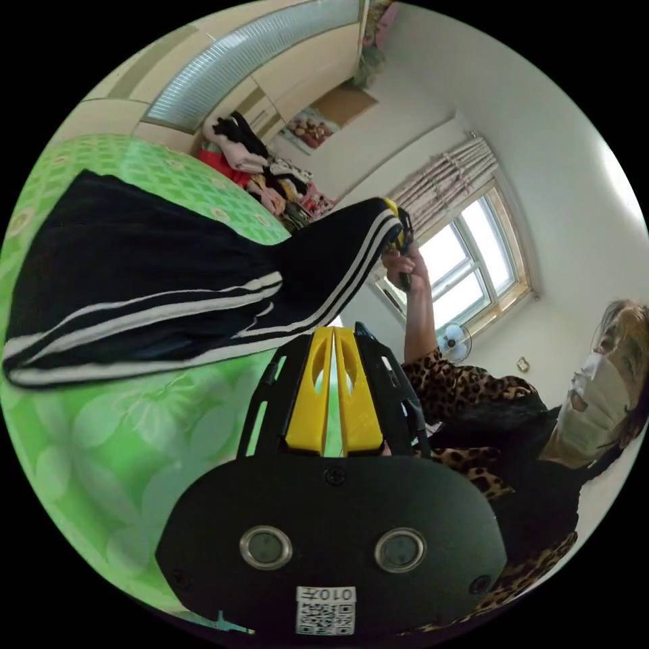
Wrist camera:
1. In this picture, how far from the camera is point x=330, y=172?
82.4 in.
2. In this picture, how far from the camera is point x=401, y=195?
78.1 in.
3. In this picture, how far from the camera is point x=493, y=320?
126.0 in.
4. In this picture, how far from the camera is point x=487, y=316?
131.6 in.
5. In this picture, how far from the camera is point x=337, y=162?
79.0 in.
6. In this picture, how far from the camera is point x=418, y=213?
81.5 in.
